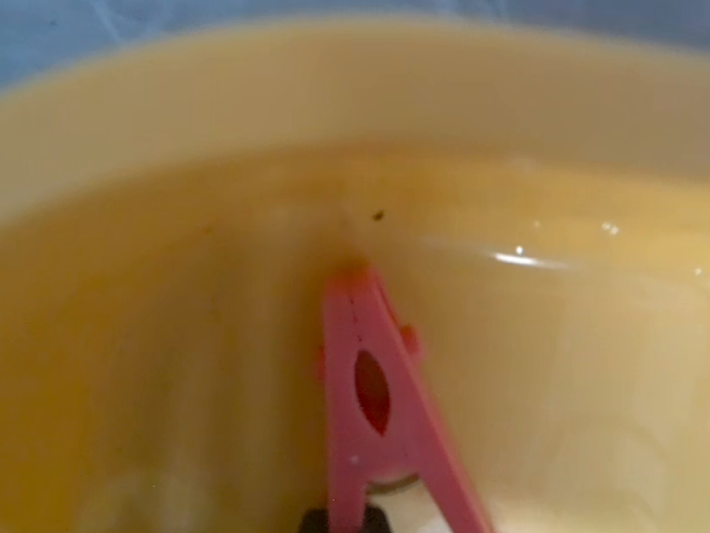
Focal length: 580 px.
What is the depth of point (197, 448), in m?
0.095
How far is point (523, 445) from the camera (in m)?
0.096
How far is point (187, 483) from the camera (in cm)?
9.6
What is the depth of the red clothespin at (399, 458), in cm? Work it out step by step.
Actual size ≈ 2.0 cm
Opposite edges: (329, 486), (448, 439)
Size in pixels = sqrt((448 - 329)^2 + (486 - 439)^2) = 128 px
Distance from the camera = focal length * actual size / size in pixels = 580 * 2.0 / 128 = 9.1 cm
